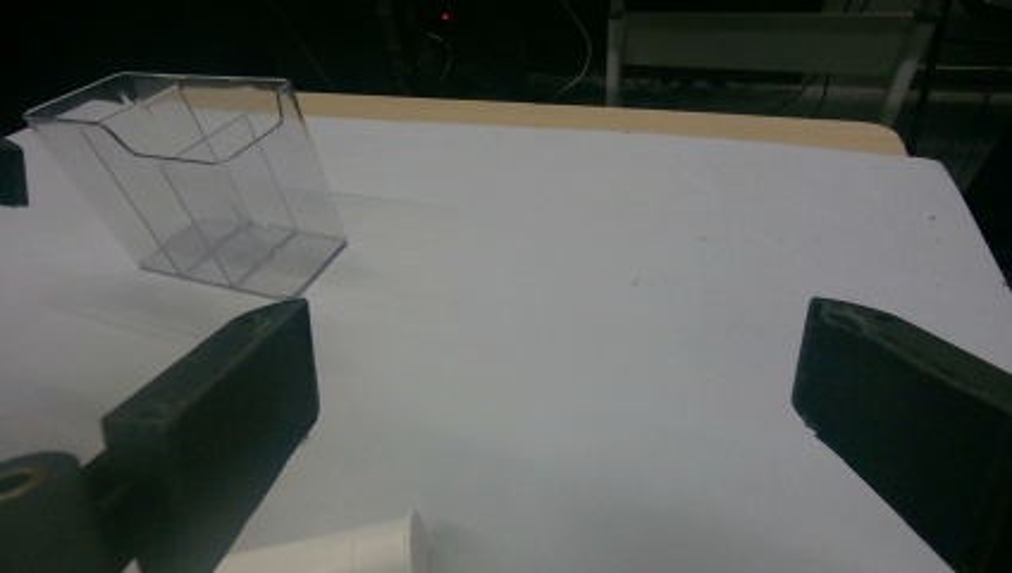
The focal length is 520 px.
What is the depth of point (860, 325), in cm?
7.6
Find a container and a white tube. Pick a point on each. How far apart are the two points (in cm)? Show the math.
Container: at (158, 125), depth ≈ 28.5 cm
White tube: at (385, 547), depth ≈ 15.6 cm
Difference across the image ≈ 22.9 cm
Depth difference = 28.5 - 15.6 = 12.9 cm
Straight-line distance = sqrt(difference across the image^2 + depth difference^2) = sqrt(22.9^2 + 12.9^2) = 26.3 cm
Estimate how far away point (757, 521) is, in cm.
17.6
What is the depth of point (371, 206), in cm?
35.3
